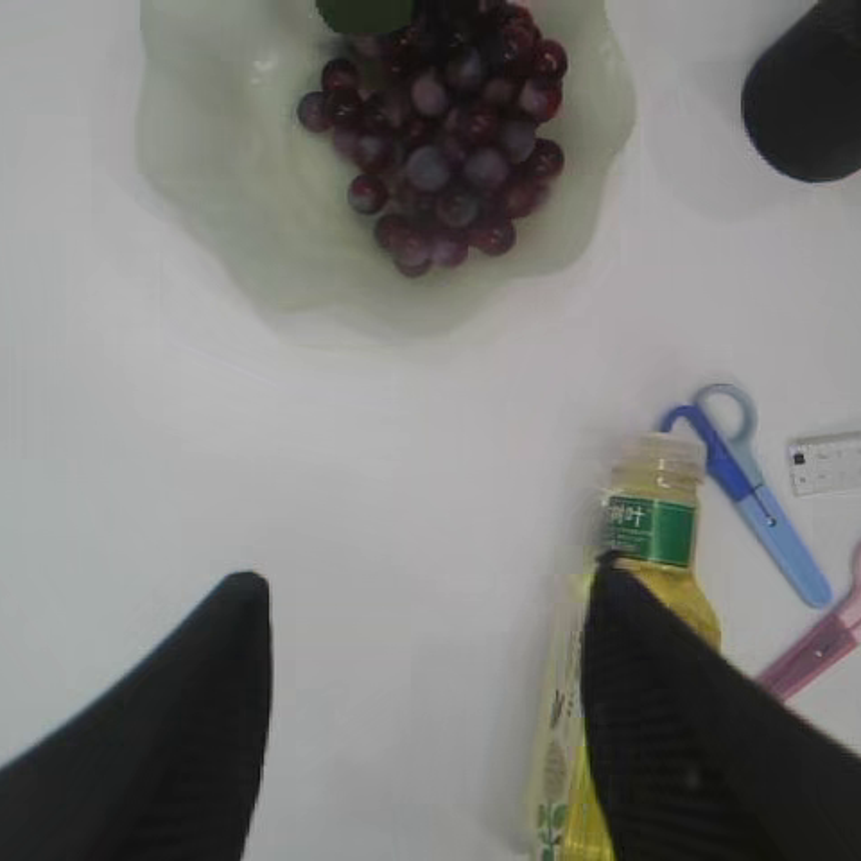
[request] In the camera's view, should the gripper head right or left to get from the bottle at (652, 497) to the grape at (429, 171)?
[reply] left
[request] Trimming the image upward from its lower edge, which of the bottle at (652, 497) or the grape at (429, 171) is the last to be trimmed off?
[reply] the grape
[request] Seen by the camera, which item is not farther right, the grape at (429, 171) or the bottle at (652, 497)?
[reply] the grape
